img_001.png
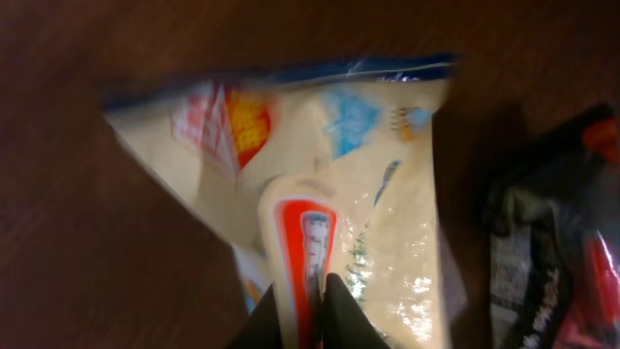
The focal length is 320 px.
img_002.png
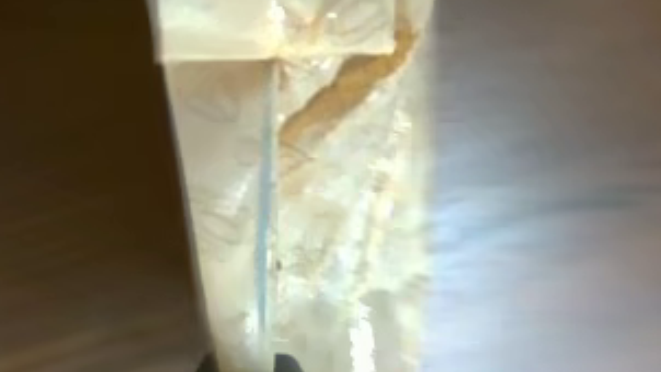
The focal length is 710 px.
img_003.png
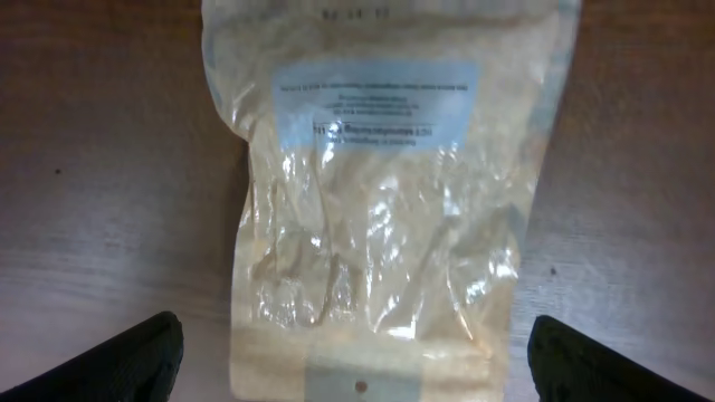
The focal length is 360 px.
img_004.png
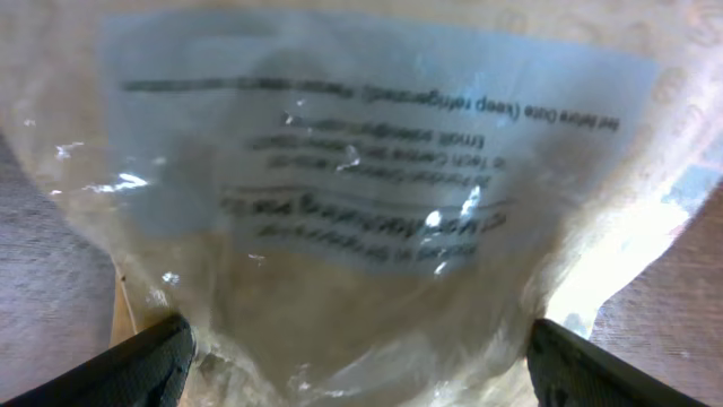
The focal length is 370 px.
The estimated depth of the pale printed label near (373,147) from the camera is 84 mm.
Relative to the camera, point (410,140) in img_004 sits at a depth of 83 mm.
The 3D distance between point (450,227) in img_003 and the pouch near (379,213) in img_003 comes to 37 mm.
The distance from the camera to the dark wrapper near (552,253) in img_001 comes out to 122 mm.
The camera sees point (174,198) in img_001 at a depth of 152 mm.
